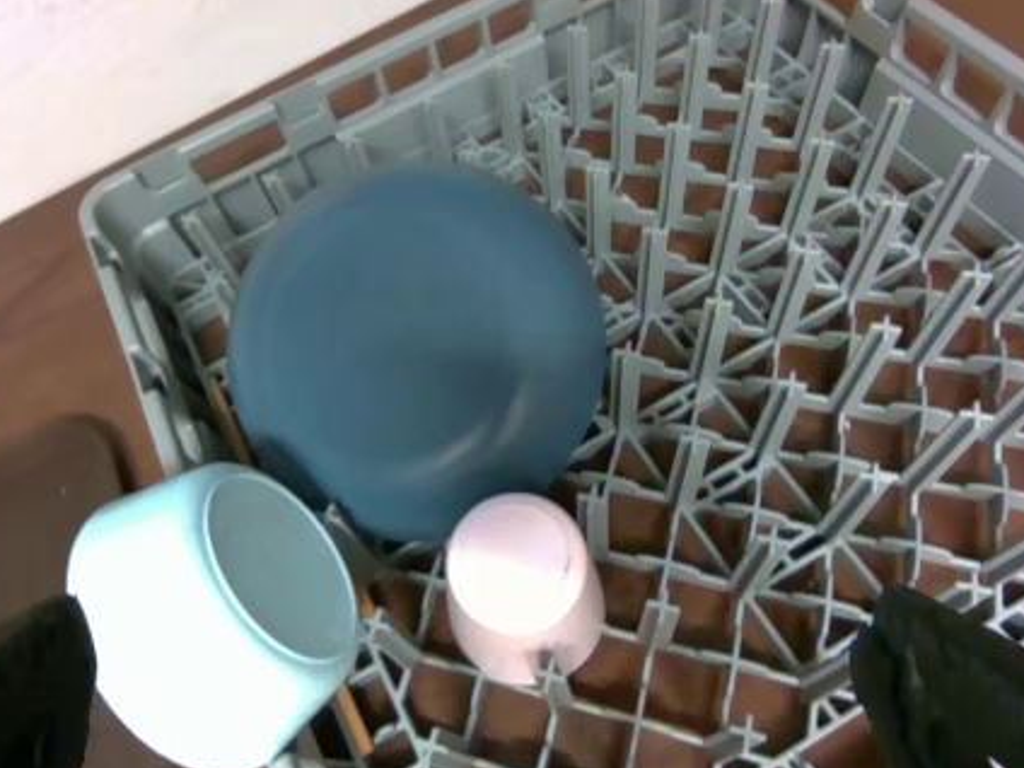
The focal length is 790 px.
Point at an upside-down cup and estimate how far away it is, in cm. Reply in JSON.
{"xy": [525, 583], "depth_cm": 30.6}
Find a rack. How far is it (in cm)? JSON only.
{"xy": [472, 740], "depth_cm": 37.7}
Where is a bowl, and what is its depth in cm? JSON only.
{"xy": [218, 619], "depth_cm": 25.9}
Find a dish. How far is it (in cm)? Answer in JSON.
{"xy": [419, 348], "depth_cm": 36.0}
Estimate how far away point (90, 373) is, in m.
0.526
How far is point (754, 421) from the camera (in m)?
0.426
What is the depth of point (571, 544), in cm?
31.4
